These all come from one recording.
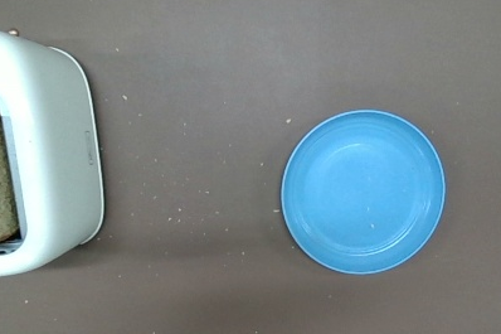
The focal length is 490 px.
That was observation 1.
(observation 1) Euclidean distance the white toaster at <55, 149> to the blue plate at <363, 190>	34.9 cm.
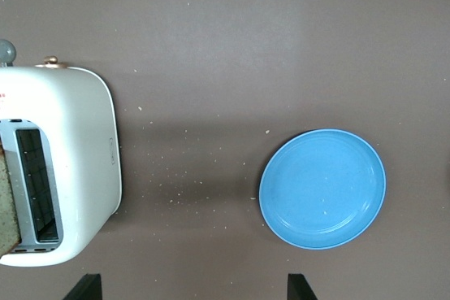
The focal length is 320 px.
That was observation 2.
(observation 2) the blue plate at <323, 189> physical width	20.1 cm.
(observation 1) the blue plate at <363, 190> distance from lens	60.3 cm.
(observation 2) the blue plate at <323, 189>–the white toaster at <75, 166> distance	36.9 cm.
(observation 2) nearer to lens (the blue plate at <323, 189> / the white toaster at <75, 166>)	The white toaster.
